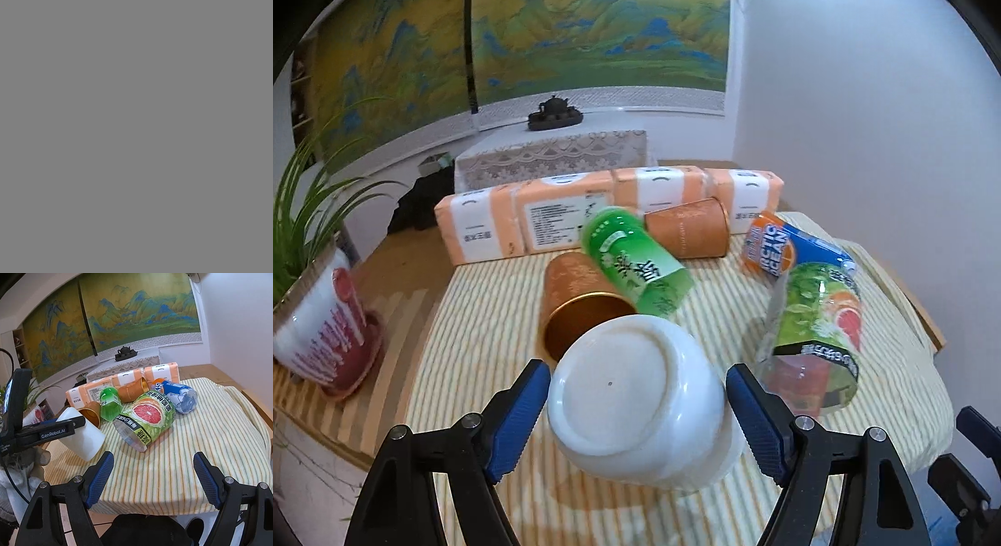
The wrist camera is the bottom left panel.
The physical width of the green bottle @ <109, 404> comes out to 5.7 centimeters.
In camera coordinates, the striped cloth @ <195, 441> has a depth of 24.0 centimeters.
In camera coordinates, the green bottle @ <109, 404> has a depth of 32.4 centimeters.
In the comparison between the blue-orange bottle @ <178, 395> and the grapefruit-label bottle @ <146, 418>, the closer to the camera is the grapefruit-label bottle.
